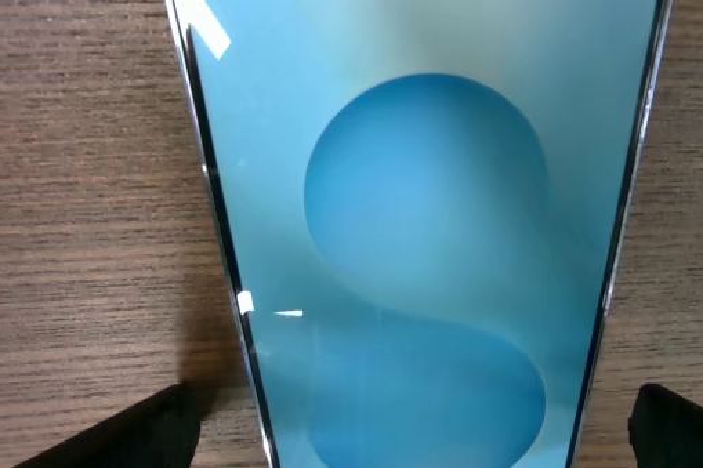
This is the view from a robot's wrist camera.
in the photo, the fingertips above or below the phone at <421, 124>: below
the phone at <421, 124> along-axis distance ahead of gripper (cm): 0.5
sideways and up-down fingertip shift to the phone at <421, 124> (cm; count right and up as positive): (+0.2, +5.8)
